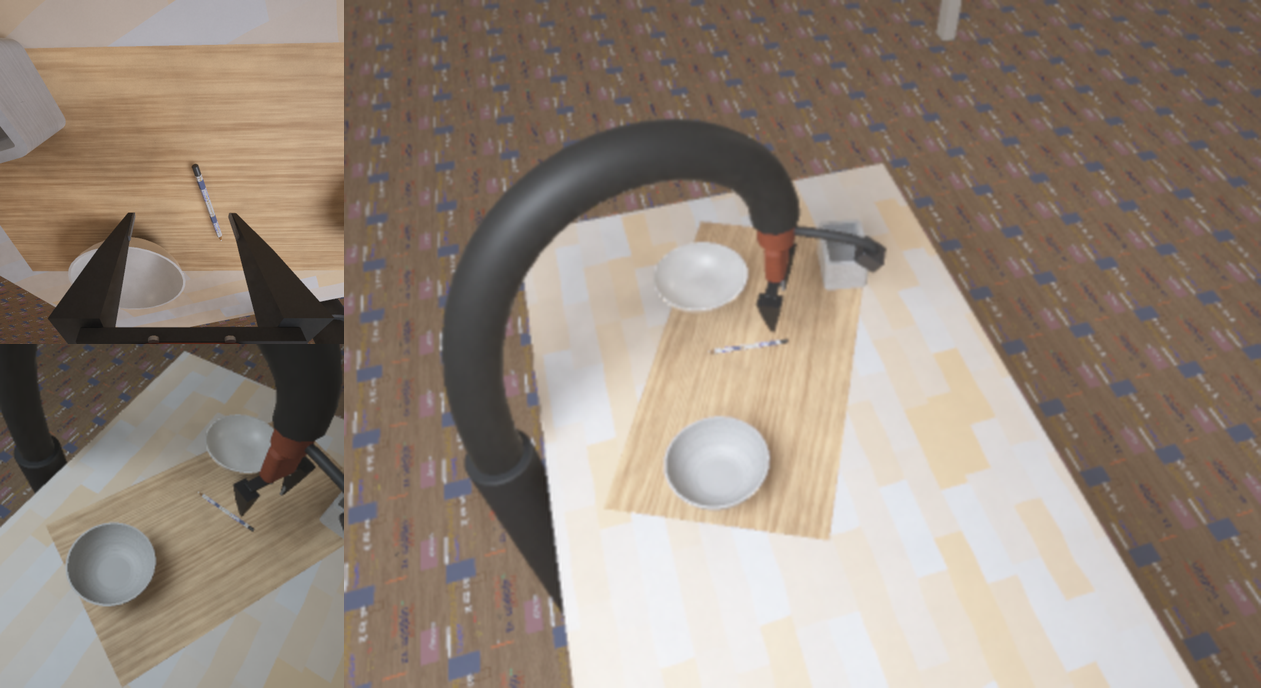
**Question:** farther from camera: the bowl at 141,275 or the pencil at 206,200?
**Answer:** bowl

**Question:** Depth estimate for point 124,170, please. Use cm. Round it.
**Answer:** 21

**Question:** How far is point 266,8 from where the picture was taken? Use cm. Round it.
**Answer:** 13

**Question:** Estimate how far from the lens point 188,85 is. Use cm. Round it.
**Answer:** 16

**Question:** If I'm looking through this camera, how far away is point 176,185? Use cm. Round it.
**Answer:** 22

